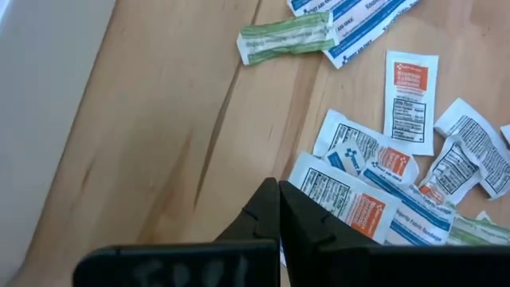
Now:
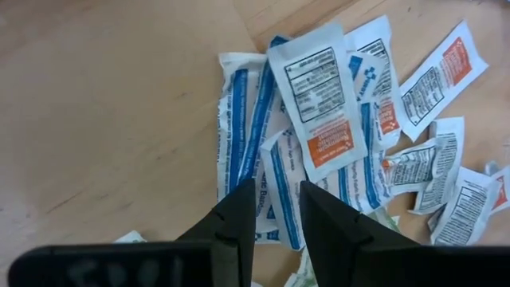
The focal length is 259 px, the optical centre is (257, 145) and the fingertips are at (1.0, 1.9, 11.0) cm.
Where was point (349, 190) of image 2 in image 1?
[413, 231]
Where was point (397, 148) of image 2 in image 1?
[423, 172]
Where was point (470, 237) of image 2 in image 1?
out of view
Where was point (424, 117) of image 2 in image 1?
[424, 130]
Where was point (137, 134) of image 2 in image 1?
out of view
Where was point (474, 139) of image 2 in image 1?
[487, 105]
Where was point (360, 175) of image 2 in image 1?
[412, 215]
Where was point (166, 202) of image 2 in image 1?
out of view
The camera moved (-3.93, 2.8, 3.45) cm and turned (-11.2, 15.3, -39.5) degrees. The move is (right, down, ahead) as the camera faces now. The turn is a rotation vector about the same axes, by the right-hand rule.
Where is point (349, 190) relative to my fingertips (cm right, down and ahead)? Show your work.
In image 1: (413, 231)
Lens distortion: small
Corrected for the turn = (413, 231) rotated by (11.2, -15.3, 39.5) degrees = (269, 222)
Disparity in x = 269 - 349 = -80 px
Pixels from centre = 269 - 257 = 12 px
Depth = (focal length * move right - pixels from centre * move ahead) / disparity = (259 * (-3.93) - 12 * 3.45) / (-80) = (-1017.87 - 41.4) / (-80) = -1059.27 / (-80) = 13.2 cm
Right of the camera = (x - centre x) * depth / focal length = (349 - 257) * 13.2 / 259 = 4.7 cm
Down from the camera = (y - centre y) * depth / focal length = (190 - 145) * 13.2 / 259 = 2.3 cm
From the fingertips = (right, down, depth) - fingertips = (4.7, 2.3, 13.2) - (1.0, 1.9, 11.0) = (3.7, 0.4, 2.2) cm
Is that point where the fingertips would close? no
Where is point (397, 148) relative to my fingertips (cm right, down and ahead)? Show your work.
In image 1: (423, 172)
Lens distortion: small
Corrected for the turn = (423, 172) rotated by (11.2, -15.3, 39.5) degrees = (308, 190)
Disparity in x = 308 - 397 = -89 px
Pixels from centre = 308 - 257 = 51 px
Depth = (focal length * move right - pixels from centre * move ahead) / disparity = (259 * (-3.93) - 51 * 3.45) / (-89) = (-1017.87 - 175.95) / (-89) = -1193.82 / (-89) = 13.4 cm
Right of the camera = (x - centre x) * depth / focal length = (397 - 257) * 13.4 / 259 = 7.2 cm
Down from the camera = (y - centre y) * depth / focal length = (148 - 145) * 13.4 / 259 = 0.2 cm
From the fingertips = (right, down, depth) - fingertips = (7.2, 0.2, 13.4) - (1.0, 1.9, 11.0) = (6.2, -1.7, 2.4) cm
Is that point where the fingertips would close? no
